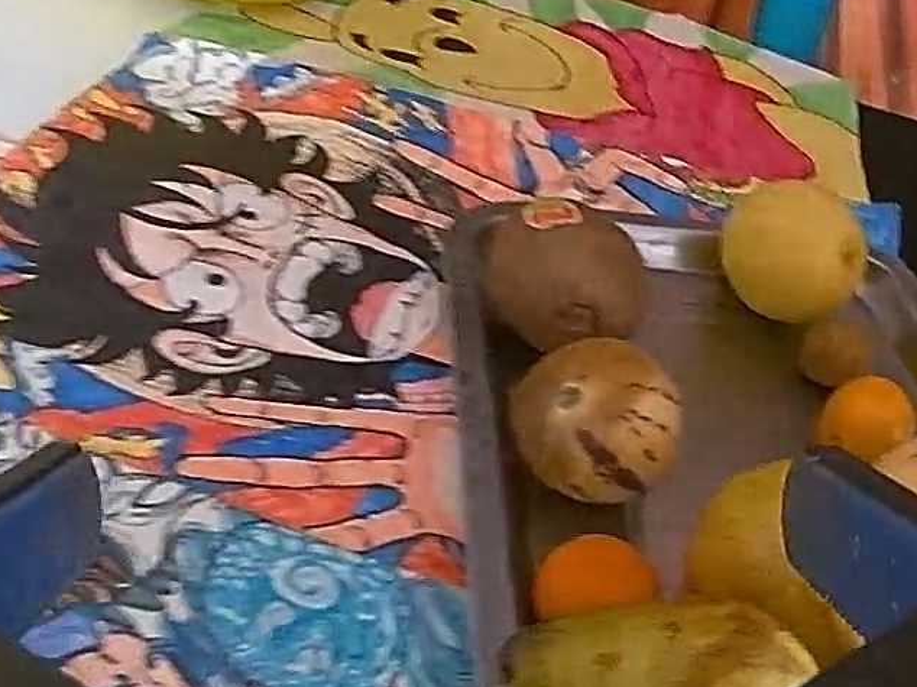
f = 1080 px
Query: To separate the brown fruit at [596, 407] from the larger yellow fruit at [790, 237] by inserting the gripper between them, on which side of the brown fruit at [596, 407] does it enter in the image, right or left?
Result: right
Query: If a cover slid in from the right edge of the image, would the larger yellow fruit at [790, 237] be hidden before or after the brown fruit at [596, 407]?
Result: before
